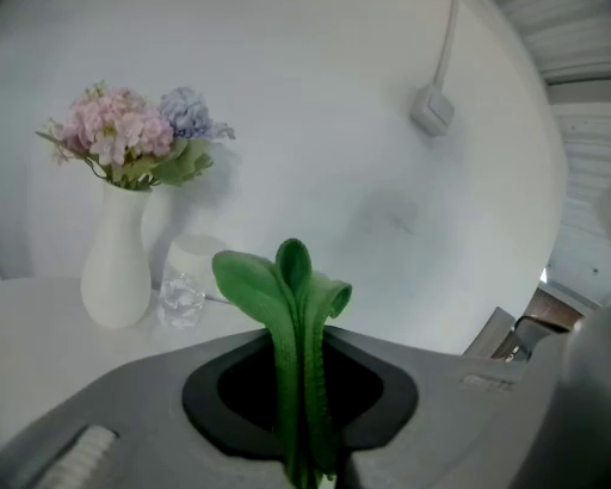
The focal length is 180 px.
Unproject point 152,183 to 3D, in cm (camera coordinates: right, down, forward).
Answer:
(-16.4, -6.5, 15.0)

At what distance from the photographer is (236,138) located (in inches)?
10.91

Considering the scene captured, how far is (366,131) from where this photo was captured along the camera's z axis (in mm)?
313

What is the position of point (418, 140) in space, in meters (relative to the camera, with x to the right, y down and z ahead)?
(0.259, -0.234, 0.337)

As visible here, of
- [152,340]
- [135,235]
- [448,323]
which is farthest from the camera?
[448,323]

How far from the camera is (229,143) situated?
0.910 feet

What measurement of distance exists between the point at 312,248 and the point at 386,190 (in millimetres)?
203

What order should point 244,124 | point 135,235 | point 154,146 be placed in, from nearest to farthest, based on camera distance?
point 154,146 < point 135,235 < point 244,124

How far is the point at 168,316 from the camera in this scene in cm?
22.3

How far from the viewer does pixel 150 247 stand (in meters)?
0.301

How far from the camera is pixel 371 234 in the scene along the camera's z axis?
0.387m

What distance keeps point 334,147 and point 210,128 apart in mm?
228

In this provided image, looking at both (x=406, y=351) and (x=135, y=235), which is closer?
(x=406, y=351)

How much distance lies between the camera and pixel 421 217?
40.1 cm

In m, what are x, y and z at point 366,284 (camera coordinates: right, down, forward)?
(0.151, 0.099, 0.430)

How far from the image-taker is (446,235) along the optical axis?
0.438 metres

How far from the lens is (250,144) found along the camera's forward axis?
11.22 inches

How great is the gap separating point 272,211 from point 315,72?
0.286 m

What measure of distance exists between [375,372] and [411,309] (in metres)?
0.555

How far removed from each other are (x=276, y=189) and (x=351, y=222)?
0.168 m

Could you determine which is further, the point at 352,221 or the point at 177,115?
the point at 352,221

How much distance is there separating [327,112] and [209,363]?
0.383 metres

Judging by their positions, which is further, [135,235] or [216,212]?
[216,212]
